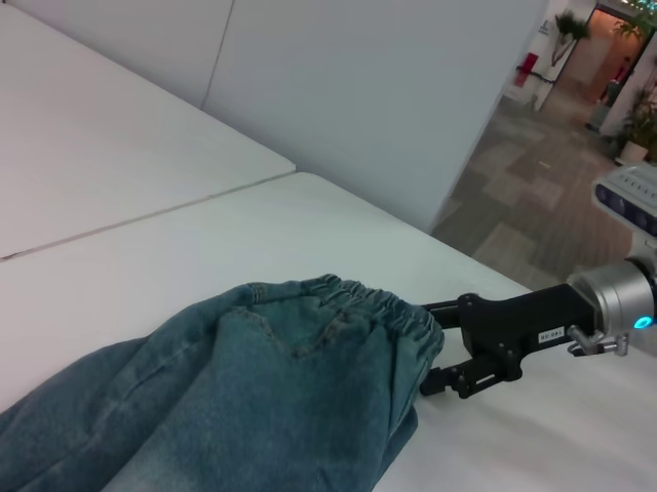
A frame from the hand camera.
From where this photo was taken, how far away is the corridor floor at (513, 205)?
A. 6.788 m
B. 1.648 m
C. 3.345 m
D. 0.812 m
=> C. 3.345 m
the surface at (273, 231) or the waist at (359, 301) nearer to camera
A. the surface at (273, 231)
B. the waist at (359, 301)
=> B. the waist at (359, 301)
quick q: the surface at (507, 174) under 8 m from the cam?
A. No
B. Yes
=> B. Yes
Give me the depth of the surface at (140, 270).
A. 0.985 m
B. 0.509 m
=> B. 0.509 m
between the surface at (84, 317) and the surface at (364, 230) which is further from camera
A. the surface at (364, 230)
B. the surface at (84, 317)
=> A. the surface at (364, 230)
